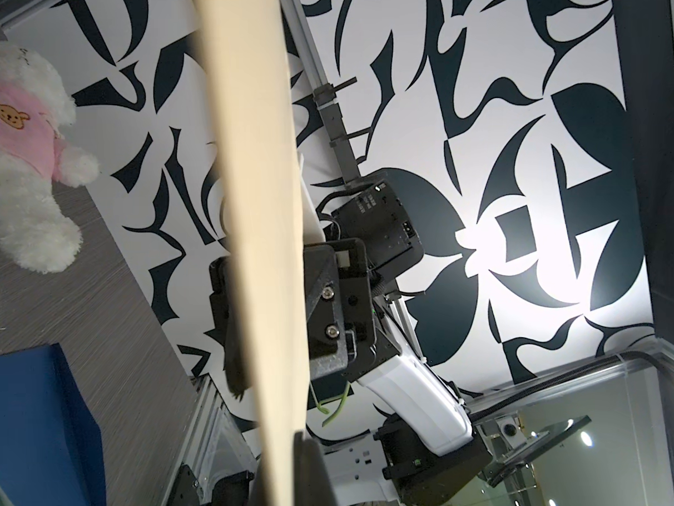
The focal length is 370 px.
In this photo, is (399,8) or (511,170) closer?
(399,8)

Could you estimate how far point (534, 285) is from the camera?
2.681 feet

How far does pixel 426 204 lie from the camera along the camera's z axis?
0.748 meters

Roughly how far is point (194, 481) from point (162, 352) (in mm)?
220

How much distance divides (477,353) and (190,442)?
2.013 feet

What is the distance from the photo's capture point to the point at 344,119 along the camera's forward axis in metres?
0.685

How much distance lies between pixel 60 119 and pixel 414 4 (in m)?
0.579

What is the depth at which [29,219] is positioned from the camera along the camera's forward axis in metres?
0.342

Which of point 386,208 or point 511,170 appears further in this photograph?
point 511,170

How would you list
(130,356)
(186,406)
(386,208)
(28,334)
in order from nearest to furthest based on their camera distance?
(386,208) < (28,334) < (130,356) < (186,406)

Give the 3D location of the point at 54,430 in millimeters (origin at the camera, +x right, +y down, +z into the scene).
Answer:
(-330, 194, 393)

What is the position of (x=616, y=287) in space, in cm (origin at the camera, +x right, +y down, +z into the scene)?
(54.4, 6.4, 83.1)

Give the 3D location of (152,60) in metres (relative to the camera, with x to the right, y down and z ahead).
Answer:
(-0.331, -0.321, 0.622)

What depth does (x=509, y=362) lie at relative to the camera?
0.868 meters

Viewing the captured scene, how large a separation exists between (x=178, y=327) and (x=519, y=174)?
29.02 inches

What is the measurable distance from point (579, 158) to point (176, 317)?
833 mm

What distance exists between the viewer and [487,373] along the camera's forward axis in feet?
2.864

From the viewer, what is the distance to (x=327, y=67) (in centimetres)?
65.6

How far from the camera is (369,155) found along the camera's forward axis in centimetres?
70.9

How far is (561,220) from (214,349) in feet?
2.430

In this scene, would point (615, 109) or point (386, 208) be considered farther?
point (615, 109)

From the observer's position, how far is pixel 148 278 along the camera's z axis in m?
0.735

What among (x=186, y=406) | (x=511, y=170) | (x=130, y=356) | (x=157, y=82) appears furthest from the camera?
(x=511, y=170)
